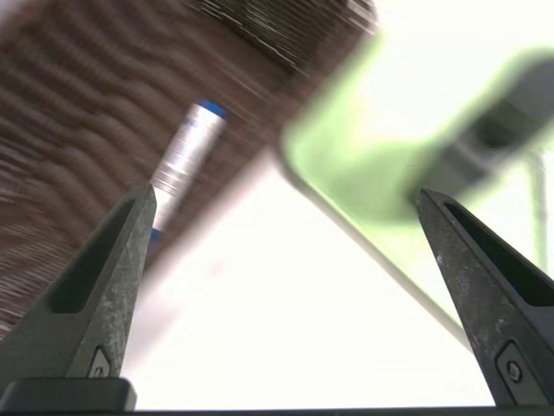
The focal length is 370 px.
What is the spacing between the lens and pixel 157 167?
30.4 cm

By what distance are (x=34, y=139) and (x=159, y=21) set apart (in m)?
0.145

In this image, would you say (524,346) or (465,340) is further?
(465,340)

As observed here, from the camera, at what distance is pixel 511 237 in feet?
0.873

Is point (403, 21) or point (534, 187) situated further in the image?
point (403, 21)

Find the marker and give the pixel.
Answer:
[187,150]

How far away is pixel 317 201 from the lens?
29.0cm

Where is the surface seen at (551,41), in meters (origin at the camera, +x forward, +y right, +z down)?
(0.293, 0.210, -0.127)

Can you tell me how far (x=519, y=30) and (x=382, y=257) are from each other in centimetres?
20.9

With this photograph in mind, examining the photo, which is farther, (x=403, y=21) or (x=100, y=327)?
(x=403, y=21)

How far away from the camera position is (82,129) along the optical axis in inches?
12.63

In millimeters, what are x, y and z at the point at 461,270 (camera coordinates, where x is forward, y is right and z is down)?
(100, 49, 17)

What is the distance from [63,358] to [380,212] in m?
0.247

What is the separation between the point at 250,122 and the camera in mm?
302

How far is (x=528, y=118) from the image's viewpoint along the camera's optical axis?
0.151m

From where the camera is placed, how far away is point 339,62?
205 mm

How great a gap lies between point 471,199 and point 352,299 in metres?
0.112

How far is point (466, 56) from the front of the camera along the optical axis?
11.74 inches
